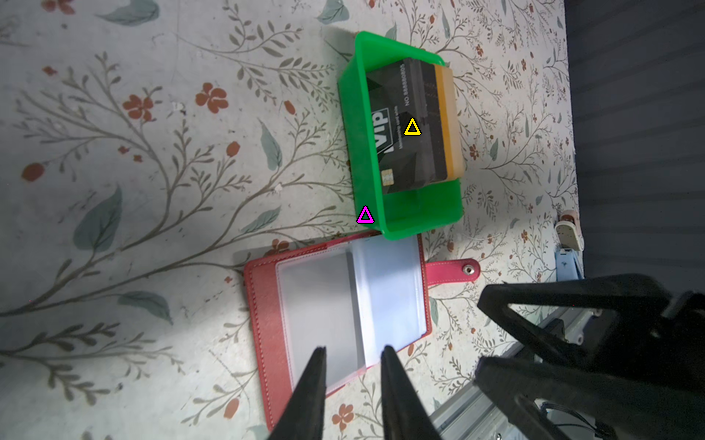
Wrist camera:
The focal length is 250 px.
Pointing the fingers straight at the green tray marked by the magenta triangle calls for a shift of 12 millimeters right and 8 millimeters up.
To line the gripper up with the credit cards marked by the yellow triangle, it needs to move 46 millimeters right.
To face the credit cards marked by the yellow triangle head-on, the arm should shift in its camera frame up.
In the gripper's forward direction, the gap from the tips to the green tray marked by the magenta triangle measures 108 millimeters.
